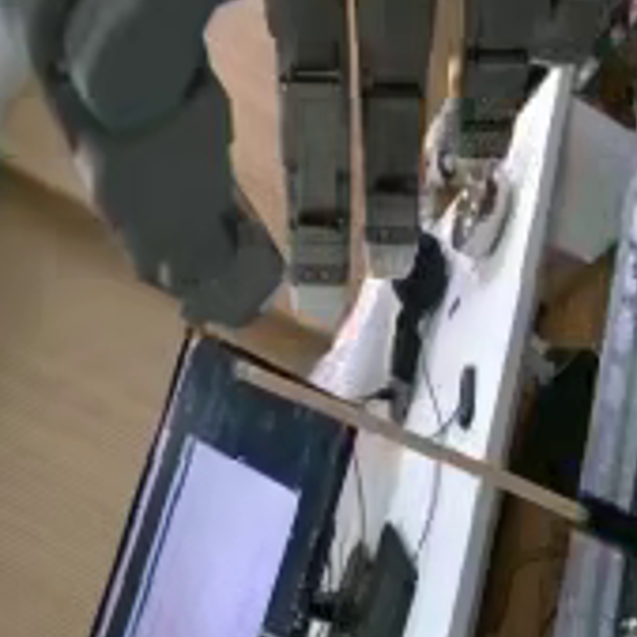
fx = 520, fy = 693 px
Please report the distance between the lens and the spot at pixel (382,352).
roughly 1.002 m
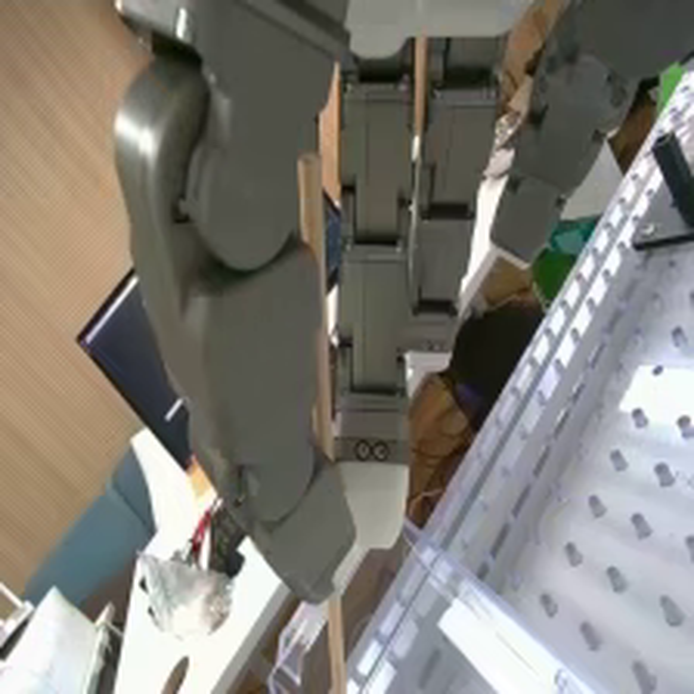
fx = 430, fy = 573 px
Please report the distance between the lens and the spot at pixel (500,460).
roughly 0.310 m
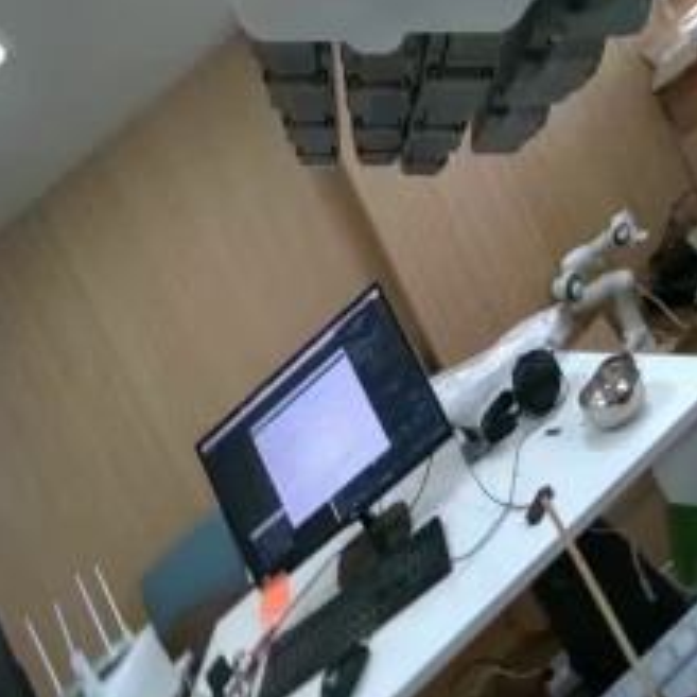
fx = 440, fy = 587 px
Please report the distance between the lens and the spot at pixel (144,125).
roughly 2.656 m
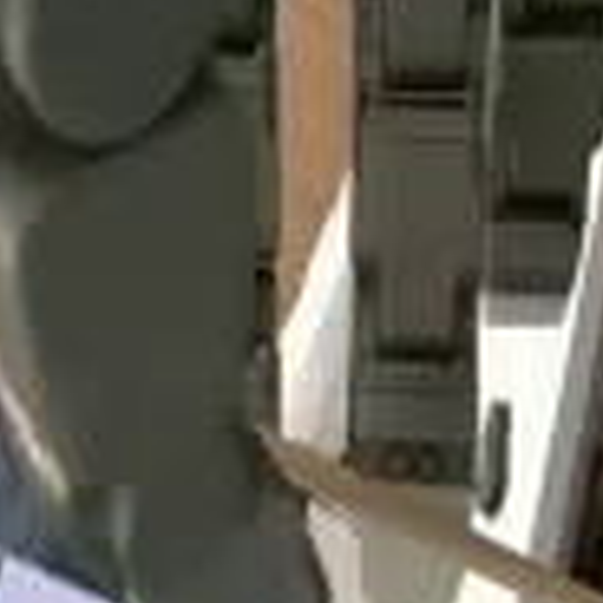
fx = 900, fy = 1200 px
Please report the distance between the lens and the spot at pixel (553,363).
roughly 0.562 m
